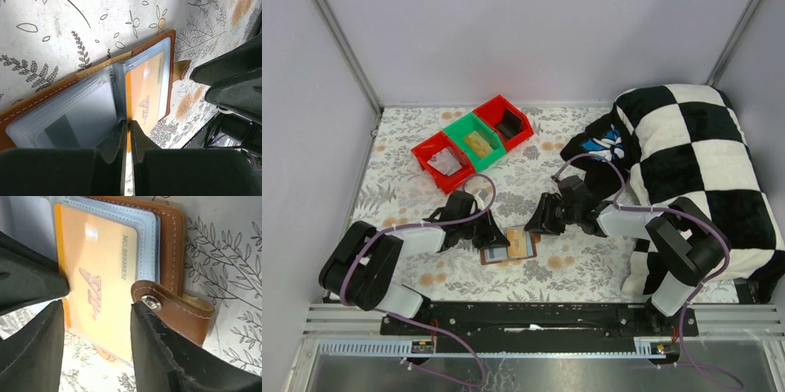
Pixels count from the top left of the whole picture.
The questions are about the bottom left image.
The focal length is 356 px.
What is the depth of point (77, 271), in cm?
20.2
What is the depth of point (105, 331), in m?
0.207
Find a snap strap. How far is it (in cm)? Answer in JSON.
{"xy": [174, 308], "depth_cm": 15.8}
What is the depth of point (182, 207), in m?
0.149
